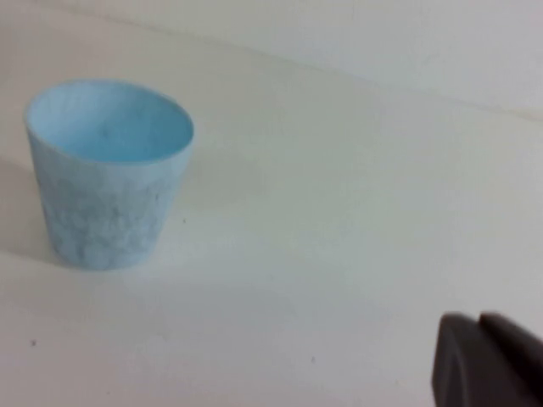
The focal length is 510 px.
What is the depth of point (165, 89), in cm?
45.3
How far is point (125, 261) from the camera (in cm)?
28.9
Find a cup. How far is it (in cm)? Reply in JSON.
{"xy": [106, 174], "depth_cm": 22.7}
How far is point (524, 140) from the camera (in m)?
0.592
